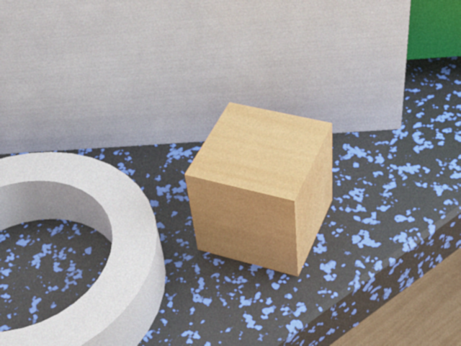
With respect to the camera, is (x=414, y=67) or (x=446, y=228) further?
(x=414, y=67)

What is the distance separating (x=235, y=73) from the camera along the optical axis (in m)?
0.369

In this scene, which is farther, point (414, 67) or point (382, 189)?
point (414, 67)

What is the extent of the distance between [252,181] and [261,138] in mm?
23

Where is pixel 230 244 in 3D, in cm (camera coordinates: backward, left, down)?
(-33.9, 0.0, 2.9)

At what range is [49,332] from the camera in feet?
0.975

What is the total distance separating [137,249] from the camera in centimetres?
32.1

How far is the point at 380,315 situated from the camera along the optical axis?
1272 millimetres

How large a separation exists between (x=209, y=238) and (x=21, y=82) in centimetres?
11.2

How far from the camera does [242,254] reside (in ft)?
1.117

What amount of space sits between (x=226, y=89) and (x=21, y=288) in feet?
0.404

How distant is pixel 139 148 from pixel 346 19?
0.379 ft

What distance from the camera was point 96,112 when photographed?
38.5cm

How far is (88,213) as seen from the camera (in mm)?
357

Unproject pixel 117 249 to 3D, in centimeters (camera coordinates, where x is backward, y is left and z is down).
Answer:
(-32.2, 4.3, 2.9)

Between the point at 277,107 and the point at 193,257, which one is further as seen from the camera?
the point at 277,107

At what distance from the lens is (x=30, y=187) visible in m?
0.356
